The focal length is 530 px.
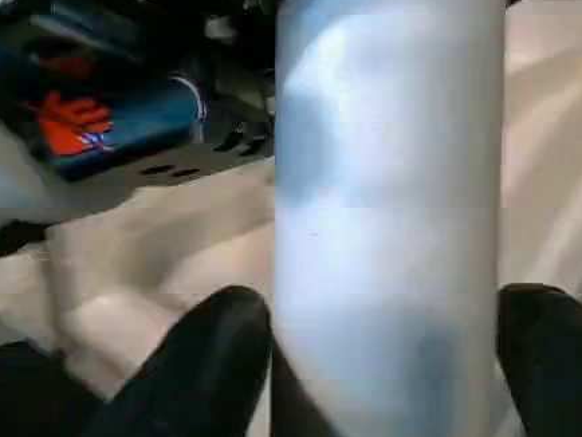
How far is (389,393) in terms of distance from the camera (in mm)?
80

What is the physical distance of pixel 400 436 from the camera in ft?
0.26

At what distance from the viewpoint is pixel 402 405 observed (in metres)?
0.08

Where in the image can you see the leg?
(385, 199)

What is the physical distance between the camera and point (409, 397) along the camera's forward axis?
0.08 meters
